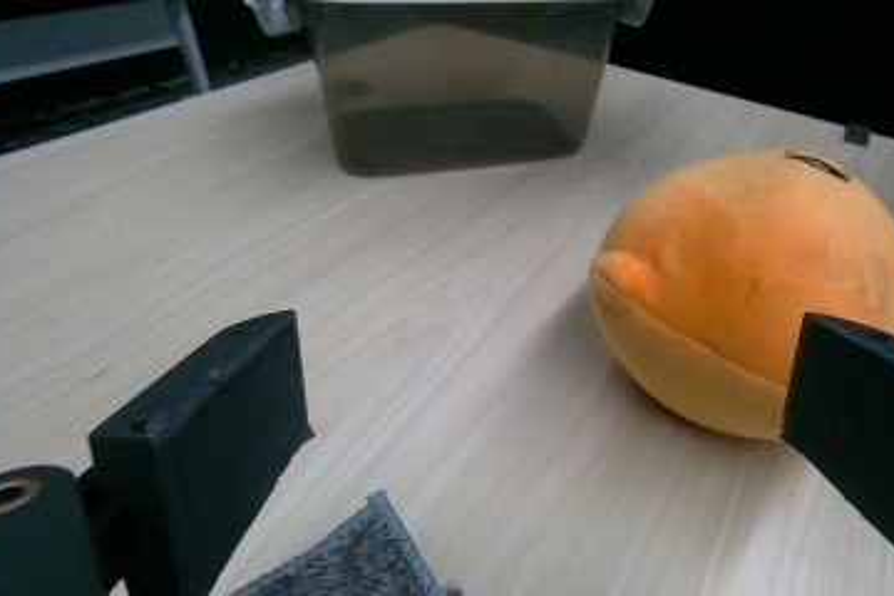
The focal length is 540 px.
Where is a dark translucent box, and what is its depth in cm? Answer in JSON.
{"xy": [460, 85], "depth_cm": 36.2}
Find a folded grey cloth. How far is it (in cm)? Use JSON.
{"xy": [343, 564], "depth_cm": 16.2}
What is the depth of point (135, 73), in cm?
203.4
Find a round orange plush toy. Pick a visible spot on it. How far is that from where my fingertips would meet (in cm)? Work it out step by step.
Where the fingertips would meet: at (545, 329), depth: about 11.2 cm
Round orange plush toy: at (753, 286), depth: about 18.6 cm
Forward = object depth - fingertip depth = 18.6 - 11.2 = 7.4 cm
Right of the fingertips: about 7.9 cm
Down from the fingertips: about -1.0 cm
Distance = sqrt(forward^2 + right^2 + down^2) = sqrt(7.4^2 + 7.9^2 + (-1.0)^2) = 10.9 cm
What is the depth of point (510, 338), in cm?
27.7
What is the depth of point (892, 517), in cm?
7.5
